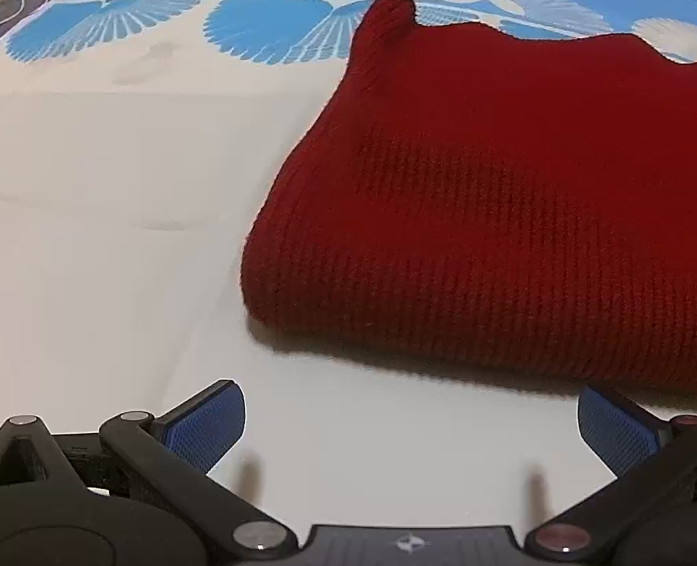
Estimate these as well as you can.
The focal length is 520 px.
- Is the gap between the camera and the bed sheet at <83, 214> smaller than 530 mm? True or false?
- True
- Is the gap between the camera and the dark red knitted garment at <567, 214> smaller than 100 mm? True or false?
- False
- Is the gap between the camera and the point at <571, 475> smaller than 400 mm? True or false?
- True
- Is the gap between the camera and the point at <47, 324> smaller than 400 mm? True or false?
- True
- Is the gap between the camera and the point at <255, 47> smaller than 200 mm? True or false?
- False
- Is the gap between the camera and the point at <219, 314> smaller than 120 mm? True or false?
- False
